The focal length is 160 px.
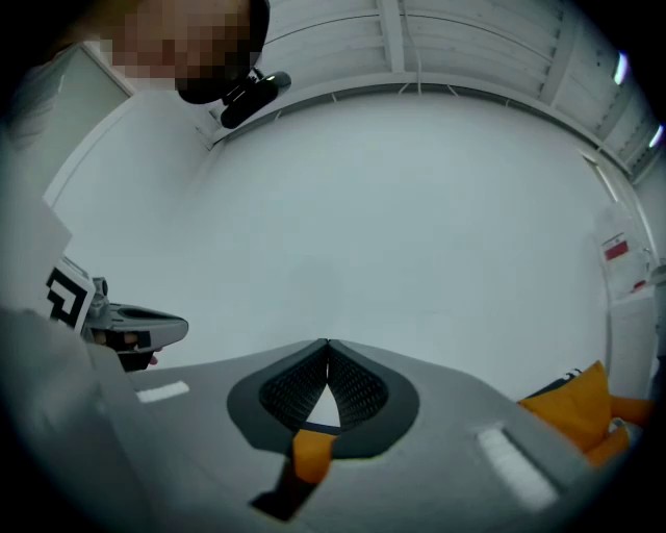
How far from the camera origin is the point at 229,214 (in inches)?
30.92

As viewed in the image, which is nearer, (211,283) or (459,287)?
(459,287)

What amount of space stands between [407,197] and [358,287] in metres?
0.400

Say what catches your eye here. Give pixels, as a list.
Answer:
- orange cushion [577,408]

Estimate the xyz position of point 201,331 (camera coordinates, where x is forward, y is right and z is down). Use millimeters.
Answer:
(587, -624, 316)

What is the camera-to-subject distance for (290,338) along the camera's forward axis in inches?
19.07

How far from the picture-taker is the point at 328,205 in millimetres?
625

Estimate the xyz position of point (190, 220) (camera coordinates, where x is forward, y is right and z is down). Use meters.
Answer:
(0.911, -1.052, -0.337)

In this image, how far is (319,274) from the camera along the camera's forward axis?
1.761 ft

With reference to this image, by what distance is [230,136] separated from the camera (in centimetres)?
125.0

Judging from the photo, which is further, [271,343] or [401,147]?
[401,147]

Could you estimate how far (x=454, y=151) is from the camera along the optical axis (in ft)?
1.840

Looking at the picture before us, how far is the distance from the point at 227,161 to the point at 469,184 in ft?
5.518

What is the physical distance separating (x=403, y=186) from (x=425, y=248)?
280 millimetres

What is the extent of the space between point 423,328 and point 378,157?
74.5 centimetres

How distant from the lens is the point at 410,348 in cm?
39.1

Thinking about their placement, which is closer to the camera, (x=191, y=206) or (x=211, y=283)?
(x=211, y=283)

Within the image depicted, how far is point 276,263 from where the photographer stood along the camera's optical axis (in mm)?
596
